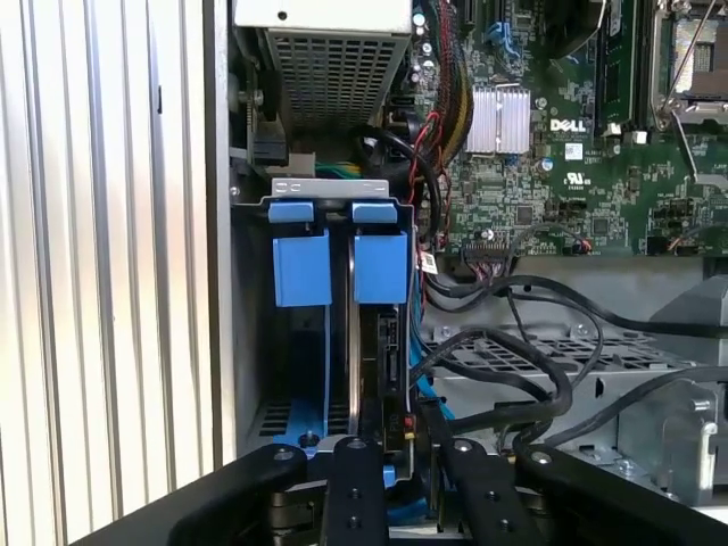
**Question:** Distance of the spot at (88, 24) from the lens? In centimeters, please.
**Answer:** 29.5 centimeters.

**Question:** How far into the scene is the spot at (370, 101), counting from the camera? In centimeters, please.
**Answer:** 23.2 centimeters.

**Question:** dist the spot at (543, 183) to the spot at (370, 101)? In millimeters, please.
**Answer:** 151 millimeters.

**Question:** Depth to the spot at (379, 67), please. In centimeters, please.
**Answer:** 18.6 centimeters.

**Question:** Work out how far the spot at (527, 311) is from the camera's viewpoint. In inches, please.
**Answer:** 13.2 inches.

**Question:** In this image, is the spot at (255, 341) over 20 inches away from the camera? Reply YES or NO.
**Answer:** NO.

